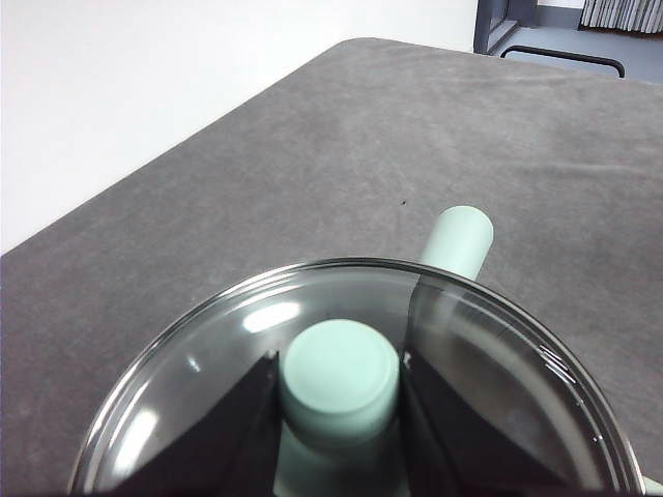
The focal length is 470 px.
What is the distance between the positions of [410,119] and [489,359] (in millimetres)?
442

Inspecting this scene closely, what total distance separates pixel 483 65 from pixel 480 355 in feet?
1.954

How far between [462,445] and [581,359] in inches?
11.19

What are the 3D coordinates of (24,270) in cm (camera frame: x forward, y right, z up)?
(41.7, -27.8, -1.9)

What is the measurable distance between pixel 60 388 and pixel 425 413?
321 mm

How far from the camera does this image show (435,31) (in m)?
1.065

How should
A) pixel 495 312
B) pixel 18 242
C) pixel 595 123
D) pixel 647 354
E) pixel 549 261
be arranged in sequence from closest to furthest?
1. pixel 495 312
2. pixel 647 354
3. pixel 549 261
4. pixel 18 242
5. pixel 595 123

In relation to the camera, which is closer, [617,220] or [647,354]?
[647,354]

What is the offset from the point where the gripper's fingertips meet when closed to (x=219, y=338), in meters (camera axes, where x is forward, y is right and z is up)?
(0.057, -0.047, -0.004)

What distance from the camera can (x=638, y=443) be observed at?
0.275 m

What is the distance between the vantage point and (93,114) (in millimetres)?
463

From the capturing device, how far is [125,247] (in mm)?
429

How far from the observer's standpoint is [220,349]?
0.178 metres

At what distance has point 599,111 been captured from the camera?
1.826ft

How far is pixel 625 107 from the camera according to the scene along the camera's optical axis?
561 millimetres

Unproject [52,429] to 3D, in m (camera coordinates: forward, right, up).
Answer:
(0.304, -0.185, -0.116)

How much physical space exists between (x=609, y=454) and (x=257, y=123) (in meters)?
0.529

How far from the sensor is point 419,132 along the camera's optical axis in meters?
0.548

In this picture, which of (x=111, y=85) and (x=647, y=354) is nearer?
(x=647, y=354)

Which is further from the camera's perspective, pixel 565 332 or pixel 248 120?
pixel 248 120

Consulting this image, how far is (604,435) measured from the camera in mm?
140

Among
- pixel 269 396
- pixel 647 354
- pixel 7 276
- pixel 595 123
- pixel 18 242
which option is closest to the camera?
pixel 269 396

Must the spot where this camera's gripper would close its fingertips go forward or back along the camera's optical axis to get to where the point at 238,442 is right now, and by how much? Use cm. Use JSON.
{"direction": "back", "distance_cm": 4.0}

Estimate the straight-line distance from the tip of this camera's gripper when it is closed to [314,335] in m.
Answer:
0.011

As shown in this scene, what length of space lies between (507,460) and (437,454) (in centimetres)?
1.4

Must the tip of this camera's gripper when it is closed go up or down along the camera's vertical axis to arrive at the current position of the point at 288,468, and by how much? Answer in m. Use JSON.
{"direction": "down", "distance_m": 0.023}

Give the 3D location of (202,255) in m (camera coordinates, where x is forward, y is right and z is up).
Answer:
(0.415, -0.120, -0.005)
